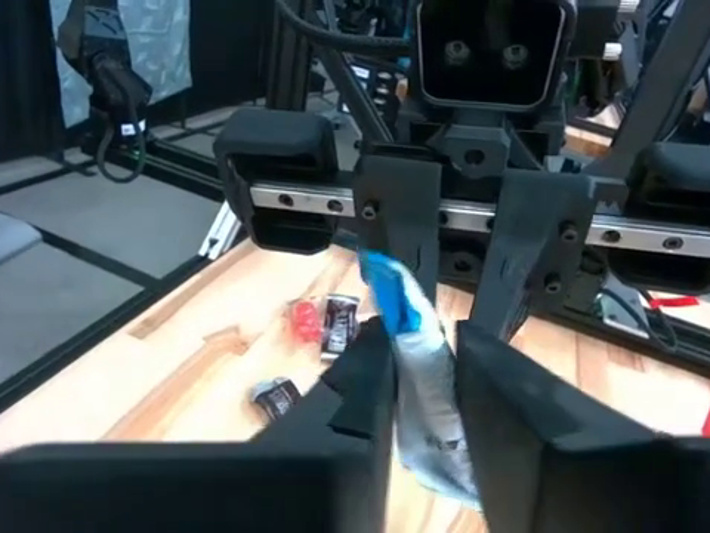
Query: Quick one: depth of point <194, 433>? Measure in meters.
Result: I'd estimate 0.33 meters.
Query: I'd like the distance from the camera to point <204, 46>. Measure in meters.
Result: Somewhere near 3.18 meters.
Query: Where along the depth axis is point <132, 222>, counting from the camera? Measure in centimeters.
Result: The camera is 212 centimeters from point <132, 222>.
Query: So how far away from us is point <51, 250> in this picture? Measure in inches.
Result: 72 inches or so.
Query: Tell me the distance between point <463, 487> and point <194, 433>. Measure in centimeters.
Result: ~27 centimeters
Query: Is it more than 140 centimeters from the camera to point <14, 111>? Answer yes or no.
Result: Yes
